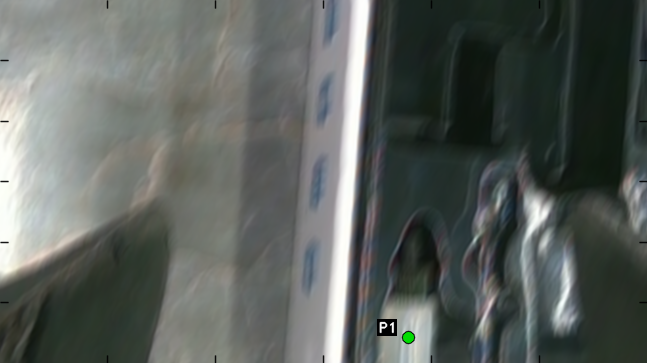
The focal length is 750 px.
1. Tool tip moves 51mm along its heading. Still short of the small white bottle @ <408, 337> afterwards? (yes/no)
No.
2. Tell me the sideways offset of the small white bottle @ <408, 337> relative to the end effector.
Right 13mm.
